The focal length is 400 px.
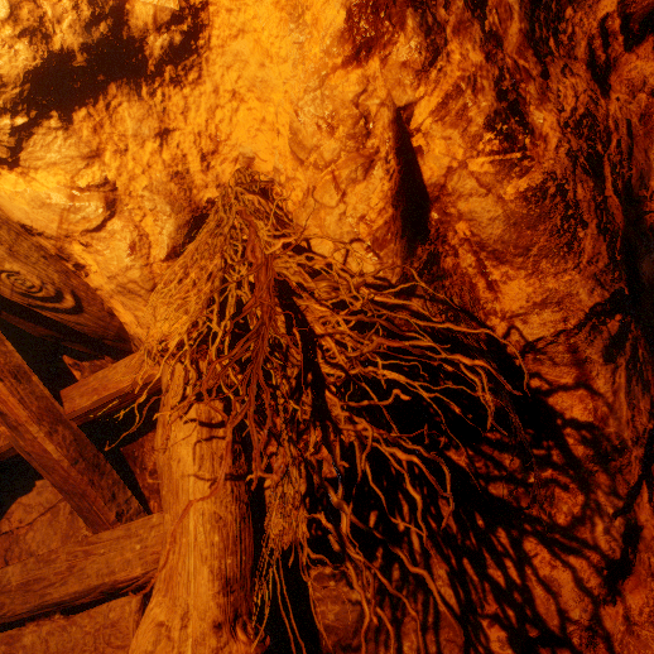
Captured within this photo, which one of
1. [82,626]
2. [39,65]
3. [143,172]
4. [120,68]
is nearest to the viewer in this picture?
[39,65]

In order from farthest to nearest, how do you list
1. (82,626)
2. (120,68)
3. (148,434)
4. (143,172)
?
(148,434), (82,626), (143,172), (120,68)

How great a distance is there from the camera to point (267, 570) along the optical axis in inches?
64.0

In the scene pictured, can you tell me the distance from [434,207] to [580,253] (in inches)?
18.0

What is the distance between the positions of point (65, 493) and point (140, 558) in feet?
1.82

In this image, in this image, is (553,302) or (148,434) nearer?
(553,302)

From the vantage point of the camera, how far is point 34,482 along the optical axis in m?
2.40

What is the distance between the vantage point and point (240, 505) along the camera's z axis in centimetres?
133

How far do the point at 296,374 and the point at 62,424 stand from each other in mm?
1388

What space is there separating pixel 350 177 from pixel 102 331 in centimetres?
127

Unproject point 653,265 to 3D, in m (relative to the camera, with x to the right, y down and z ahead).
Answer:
(1.09, -0.20, 1.40)

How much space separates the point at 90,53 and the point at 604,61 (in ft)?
5.32

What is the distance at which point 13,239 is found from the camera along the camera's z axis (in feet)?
4.72

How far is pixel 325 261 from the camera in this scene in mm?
1036

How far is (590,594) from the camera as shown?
1155 mm

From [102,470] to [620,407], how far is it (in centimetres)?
212

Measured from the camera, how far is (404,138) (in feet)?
4.25

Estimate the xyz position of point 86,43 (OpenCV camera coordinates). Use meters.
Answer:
(-0.71, -0.83, 1.19)

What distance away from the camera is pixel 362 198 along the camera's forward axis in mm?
1275

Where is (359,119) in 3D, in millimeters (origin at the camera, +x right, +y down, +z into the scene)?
(93, -613, 1221)

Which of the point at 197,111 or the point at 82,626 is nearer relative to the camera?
the point at 197,111

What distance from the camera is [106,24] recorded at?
1208mm

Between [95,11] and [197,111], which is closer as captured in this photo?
[95,11]
